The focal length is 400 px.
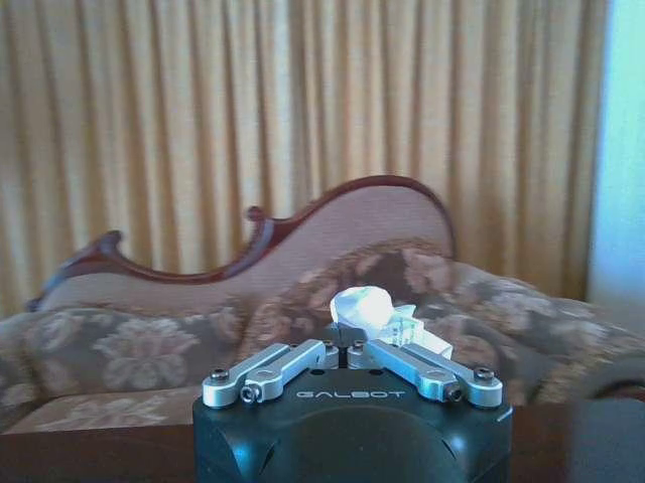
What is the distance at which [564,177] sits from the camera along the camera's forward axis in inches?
84.22

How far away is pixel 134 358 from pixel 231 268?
1.542 ft

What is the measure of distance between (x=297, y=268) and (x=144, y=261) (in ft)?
3.217

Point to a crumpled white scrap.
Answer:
(365,307)

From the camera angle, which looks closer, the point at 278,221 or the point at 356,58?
the point at 278,221

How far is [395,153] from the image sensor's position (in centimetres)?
206.7

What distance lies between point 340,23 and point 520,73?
3.190 feet

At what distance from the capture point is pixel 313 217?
1.543 m

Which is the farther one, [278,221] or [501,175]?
[501,175]

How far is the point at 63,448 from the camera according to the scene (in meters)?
0.376

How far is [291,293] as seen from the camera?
1331 millimetres

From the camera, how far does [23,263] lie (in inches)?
78.81

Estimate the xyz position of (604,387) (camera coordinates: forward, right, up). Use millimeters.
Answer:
(755, 550, -279)

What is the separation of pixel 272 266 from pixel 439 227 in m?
0.669

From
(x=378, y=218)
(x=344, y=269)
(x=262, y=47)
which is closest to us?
(x=344, y=269)

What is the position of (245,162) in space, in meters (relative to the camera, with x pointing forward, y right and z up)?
(1.977, -0.370, 0.408)

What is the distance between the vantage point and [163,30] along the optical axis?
1883mm

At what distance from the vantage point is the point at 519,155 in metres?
2.099
